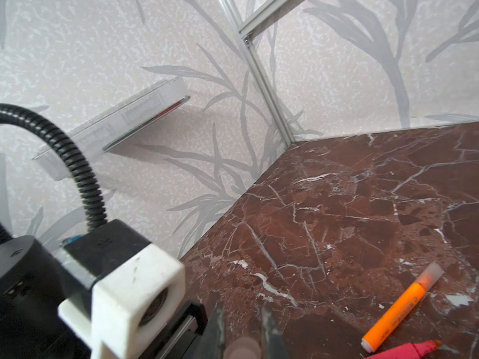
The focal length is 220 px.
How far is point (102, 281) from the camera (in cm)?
8.5
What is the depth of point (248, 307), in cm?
39.5
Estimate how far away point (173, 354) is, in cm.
13.4
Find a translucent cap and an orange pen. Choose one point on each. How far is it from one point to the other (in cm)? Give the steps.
Translucent cap: pixel (434, 271), depth ≈ 27.7 cm
Orange pen: pixel (412, 296), depth ≈ 26.8 cm
Difference across the image ≈ 4.3 cm
Depth difference = 27.7 − 26.8 = 0.9 cm
Straight-line distance = √(difference across the image² + depth difference²) = √(4.3² + 0.9²) = 4.4 cm
